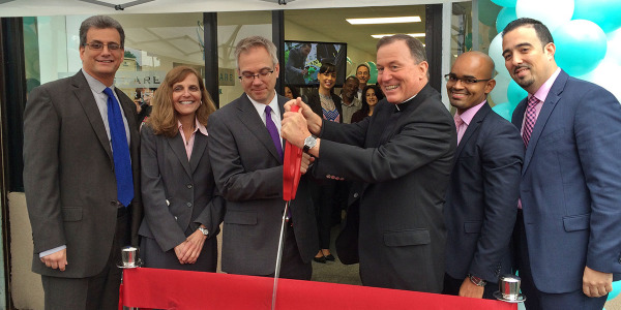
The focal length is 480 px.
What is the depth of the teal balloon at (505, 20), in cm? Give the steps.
Endpoints: (495, 26), (515, 8)
Real span ~ 13.9 cm
Apparent span = sqrt((515 - 495)**2 + (26 - 8)**2) = 27 px
Depth = focal length * real span / apparent span = 480 * 13.9 / 27 = 247.1 cm
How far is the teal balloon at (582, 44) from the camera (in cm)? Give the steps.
Endpoints: (578, 19), (578, 76)
Real span ~ 25.6 cm
Apparent span = 76 - 19 = 57 px
Depth = focal length * real span / apparent span = 480 * 25.6 / 57 = 215.6 cm
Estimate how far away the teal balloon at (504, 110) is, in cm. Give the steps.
Endpoints: (492, 107), (511, 120)
Real span ~ 12.1 cm
Apparent span = sqrt((511 - 492)**2 + (120 - 107)**2) = 23 px
Depth = focal length * real span / apparent span = 480 * 12.1 / 23 = 252.5 cm
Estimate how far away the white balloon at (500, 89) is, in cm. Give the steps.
Endpoints: (501, 73), (495, 105)
Real span ~ 16.8 cm
Apparent span = sqrt((501 - 495)**2 + (105 - 73)**2) = 33 px
Depth = focal length * real span / apparent span = 480 * 16.8 / 33 = 244.4 cm
